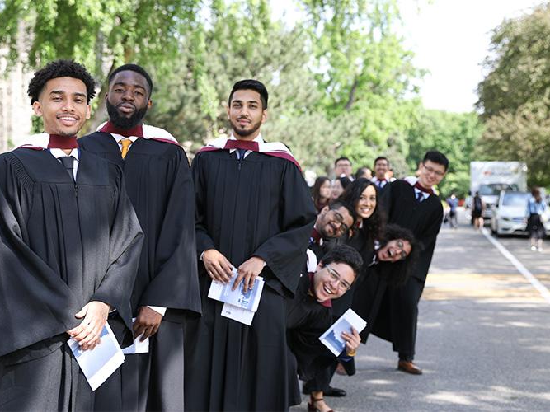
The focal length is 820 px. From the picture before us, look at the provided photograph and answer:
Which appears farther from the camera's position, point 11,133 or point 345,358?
point 11,133

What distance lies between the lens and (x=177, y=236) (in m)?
4.07

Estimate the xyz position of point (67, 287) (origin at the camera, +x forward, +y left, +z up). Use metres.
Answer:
(3.28, 0.83, -0.32)

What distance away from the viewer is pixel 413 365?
23.8ft

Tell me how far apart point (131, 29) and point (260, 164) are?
1107 centimetres

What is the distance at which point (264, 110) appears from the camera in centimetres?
494

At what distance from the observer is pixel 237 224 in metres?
4.66

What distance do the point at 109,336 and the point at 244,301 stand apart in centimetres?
119

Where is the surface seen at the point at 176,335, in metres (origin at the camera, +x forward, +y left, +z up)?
(4.14, 0.50, -0.66)

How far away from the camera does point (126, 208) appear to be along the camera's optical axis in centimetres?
363

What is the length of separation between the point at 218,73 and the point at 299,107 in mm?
7228

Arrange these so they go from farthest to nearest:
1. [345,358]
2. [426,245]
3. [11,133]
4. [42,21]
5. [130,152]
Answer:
[11,133] → [42,21] → [426,245] → [345,358] → [130,152]

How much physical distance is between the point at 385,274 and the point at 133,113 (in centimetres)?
389

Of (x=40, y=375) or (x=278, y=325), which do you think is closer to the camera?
(x=40, y=375)

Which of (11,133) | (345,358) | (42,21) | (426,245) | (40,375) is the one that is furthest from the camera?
(11,133)

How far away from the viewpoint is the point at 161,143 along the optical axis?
169 inches

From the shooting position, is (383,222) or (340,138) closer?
(383,222)

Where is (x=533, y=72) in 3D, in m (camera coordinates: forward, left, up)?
(24.07, -7.56, 3.90)

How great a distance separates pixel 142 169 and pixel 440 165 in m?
3.98

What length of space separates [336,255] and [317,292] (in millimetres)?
297

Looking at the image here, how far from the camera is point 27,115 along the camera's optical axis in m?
40.6

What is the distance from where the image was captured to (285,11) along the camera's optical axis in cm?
1711

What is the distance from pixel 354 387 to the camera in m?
6.77
